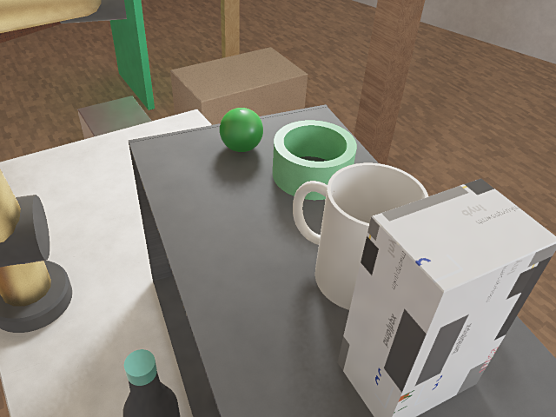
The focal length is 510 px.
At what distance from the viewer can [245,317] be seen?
47.6 cm

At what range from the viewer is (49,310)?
777 millimetres

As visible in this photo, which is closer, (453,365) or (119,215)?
(453,365)

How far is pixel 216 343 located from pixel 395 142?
2.445m

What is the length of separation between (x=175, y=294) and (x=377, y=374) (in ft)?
1.711

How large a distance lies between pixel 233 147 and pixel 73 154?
0.626 metres

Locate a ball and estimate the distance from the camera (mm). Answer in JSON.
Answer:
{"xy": [241, 129], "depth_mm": 631}

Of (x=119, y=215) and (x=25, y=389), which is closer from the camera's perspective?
(x=25, y=389)

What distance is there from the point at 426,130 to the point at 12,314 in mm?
2487

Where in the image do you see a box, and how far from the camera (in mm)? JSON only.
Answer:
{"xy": [439, 295], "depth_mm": 291}

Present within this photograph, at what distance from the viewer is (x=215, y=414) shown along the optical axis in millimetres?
696

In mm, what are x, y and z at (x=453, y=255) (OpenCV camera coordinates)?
(105, 28, 307)

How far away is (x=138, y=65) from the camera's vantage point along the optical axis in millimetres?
2748

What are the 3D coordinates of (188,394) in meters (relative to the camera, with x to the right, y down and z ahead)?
(-0.126, 0.261, 0.715)

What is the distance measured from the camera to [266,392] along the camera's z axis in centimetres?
42.2

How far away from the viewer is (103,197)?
102.5cm

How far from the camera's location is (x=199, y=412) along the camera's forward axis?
2.288ft

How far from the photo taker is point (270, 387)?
426 mm
